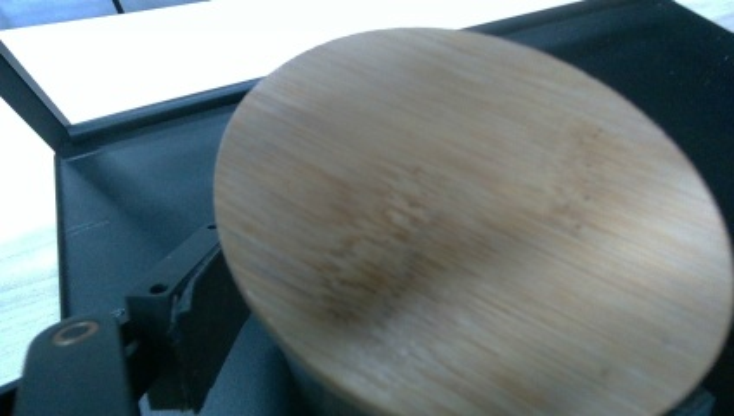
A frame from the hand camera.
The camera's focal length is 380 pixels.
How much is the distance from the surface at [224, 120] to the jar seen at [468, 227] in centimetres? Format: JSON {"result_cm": 16.1}
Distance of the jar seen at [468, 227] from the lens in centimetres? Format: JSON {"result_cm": 4.7}
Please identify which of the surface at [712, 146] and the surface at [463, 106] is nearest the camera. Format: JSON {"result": "surface at [463, 106]"}
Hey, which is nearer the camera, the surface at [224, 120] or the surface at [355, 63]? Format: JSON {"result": "surface at [355, 63]"}
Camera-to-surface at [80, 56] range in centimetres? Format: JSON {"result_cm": 22.3}
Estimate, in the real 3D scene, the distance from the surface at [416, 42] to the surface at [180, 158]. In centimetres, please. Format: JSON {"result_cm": 13.0}
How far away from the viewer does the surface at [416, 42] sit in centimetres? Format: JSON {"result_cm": 7.1}
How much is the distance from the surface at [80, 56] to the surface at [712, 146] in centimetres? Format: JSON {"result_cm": 35.2}
